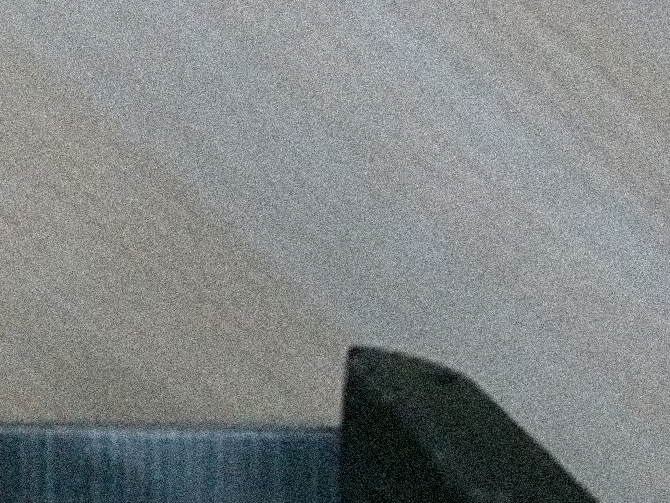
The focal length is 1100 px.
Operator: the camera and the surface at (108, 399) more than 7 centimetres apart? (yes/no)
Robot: Yes
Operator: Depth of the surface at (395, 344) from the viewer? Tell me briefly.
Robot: About 14.3 centimetres.
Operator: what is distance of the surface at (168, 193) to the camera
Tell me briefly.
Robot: The camera is 13.9 centimetres from the surface at (168, 193).
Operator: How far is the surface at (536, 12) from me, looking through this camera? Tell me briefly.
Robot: Approximately 15.6 centimetres.
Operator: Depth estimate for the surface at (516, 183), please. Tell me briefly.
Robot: Looks like 15.1 centimetres.
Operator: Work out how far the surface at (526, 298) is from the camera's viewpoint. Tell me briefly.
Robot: I'd estimate 14.9 centimetres.
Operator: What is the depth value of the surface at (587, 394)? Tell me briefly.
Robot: Maybe 14.9 centimetres.
